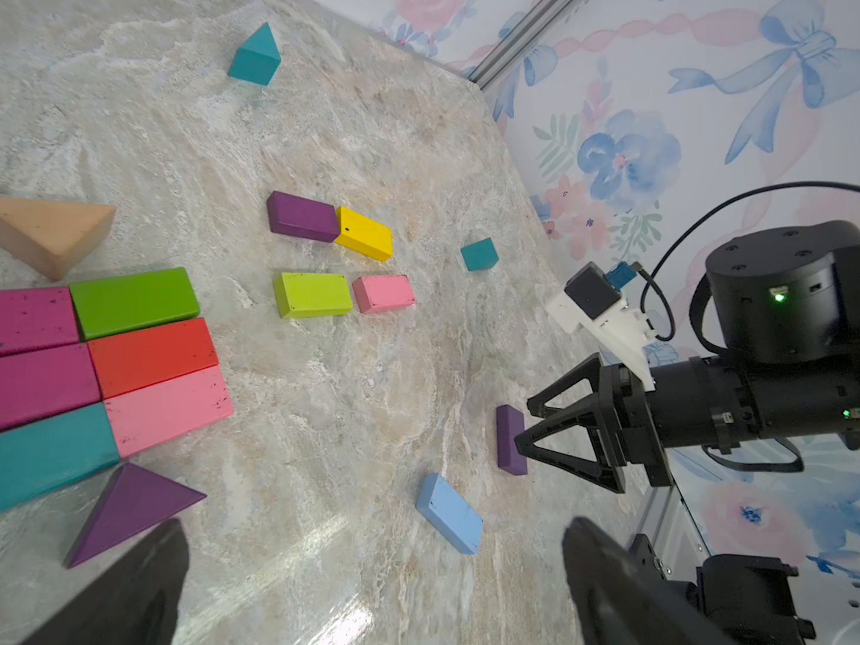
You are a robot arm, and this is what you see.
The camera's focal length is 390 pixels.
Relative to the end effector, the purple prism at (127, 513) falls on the left.
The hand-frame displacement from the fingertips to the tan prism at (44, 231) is 16.2 cm left, 3.3 cm up and 12.5 cm forward.
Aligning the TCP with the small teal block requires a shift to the right.
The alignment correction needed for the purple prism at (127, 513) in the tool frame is 11.1 cm left and 6.6 cm down.
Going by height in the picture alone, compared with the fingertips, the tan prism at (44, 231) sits higher.
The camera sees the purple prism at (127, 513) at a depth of 17.4 cm.
